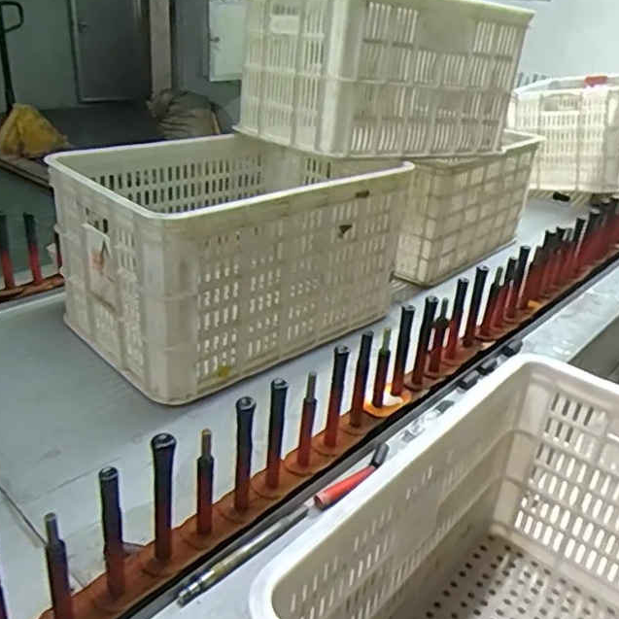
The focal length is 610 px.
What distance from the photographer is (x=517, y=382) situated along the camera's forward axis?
0.79 meters

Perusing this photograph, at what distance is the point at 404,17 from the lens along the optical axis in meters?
0.97

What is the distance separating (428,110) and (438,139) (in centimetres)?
6.4

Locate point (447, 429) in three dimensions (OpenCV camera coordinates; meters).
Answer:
(0.147, 0.128, 0.665)

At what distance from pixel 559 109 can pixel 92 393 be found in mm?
1708

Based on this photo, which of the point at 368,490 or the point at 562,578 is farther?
the point at 562,578

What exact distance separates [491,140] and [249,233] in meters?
0.60

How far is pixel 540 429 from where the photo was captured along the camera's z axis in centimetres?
83.6

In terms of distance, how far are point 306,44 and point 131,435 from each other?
66.3 cm

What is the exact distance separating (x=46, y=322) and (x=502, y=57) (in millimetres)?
966

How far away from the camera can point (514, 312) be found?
1152 mm

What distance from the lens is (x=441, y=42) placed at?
1.03m

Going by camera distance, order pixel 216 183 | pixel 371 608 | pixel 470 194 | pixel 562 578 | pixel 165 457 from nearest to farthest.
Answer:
pixel 165 457 < pixel 371 608 < pixel 562 578 < pixel 216 183 < pixel 470 194

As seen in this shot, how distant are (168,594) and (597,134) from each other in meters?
1.83

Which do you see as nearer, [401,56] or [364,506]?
[364,506]

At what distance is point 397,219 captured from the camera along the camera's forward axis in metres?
1.09

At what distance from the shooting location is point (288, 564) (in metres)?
0.50

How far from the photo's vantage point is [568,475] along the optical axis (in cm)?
83.5

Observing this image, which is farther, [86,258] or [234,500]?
[86,258]

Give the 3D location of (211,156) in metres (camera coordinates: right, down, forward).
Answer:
(-0.189, -0.294, 1.167)

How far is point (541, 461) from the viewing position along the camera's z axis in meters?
0.86

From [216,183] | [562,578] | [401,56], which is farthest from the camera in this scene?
[216,183]

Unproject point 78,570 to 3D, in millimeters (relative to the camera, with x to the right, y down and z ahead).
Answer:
(-238, 268, 631)
